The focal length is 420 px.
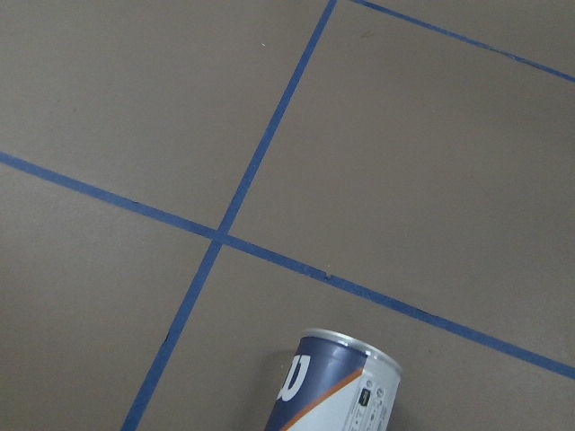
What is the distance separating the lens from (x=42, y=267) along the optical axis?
13.45 inches

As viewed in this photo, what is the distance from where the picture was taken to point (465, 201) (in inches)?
17.09

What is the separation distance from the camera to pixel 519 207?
44.0cm

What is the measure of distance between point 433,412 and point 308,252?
165 mm

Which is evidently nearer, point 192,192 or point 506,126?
point 192,192

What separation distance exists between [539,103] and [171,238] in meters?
0.472

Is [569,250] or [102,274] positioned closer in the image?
[102,274]

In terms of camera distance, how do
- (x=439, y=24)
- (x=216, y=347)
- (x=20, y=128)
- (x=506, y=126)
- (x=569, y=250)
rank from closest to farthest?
1. (x=216, y=347)
2. (x=20, y=128)
3. (x=569, y=250)
4. (x=506, y=126)
5. (x=439, y=24)

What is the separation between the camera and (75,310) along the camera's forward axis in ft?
1.083

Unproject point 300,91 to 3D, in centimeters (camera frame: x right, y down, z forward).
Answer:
(1.4, -14.3, 47.1)

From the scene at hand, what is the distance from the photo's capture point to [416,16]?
56.6cm

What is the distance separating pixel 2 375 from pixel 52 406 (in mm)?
44

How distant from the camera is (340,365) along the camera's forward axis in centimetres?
26.7

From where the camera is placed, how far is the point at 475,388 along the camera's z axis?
1.139 feet

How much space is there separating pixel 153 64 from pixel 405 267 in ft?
1.123

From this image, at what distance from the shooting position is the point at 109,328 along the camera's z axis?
32.8cm

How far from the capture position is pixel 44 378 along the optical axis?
1.002 ft

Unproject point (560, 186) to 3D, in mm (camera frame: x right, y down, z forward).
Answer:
(303, -34, 462)

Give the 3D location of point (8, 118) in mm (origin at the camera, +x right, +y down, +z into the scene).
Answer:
(-269, -96, 400)

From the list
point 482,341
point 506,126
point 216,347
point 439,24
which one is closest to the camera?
point 216,347

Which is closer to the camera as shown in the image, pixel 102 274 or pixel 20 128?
pixel 102 274

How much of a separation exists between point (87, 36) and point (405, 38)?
385mm

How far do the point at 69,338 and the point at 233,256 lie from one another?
0.466 ft
